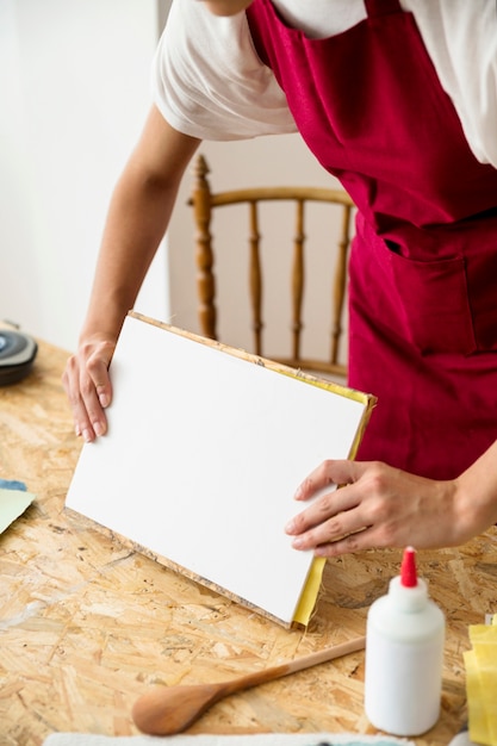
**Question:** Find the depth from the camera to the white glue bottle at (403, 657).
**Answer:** approx. 3.7 feet

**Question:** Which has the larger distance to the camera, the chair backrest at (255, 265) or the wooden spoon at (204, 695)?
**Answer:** the chair backrest

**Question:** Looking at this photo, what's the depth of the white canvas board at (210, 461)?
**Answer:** approx. 4.4 feet

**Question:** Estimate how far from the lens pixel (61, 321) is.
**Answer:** approx. 9.5 feet

